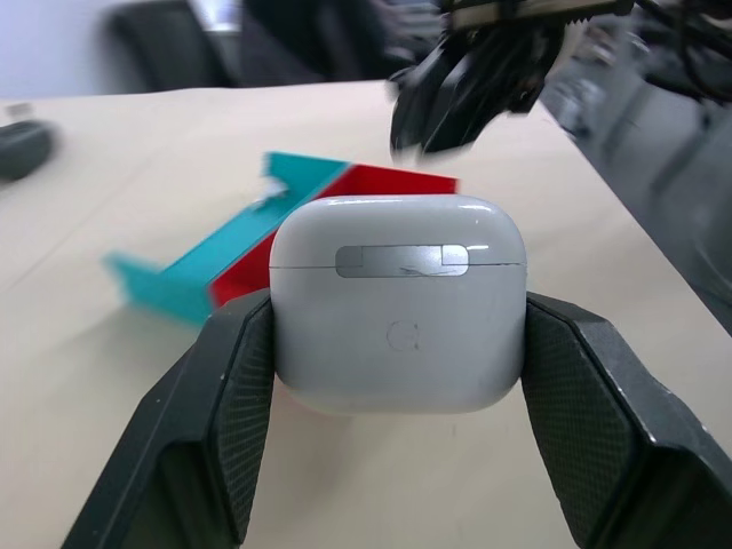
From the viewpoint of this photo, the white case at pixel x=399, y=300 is 88 millimeters away.
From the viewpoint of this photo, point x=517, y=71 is 197 millimeters away.
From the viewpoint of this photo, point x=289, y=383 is 94 millimeters away.
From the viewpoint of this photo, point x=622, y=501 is 60 millimeters away.
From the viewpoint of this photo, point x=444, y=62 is 187 millimeters away.
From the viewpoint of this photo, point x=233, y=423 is 66 millimeters away.
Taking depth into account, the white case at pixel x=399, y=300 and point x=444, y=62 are 140 millimeters apart.
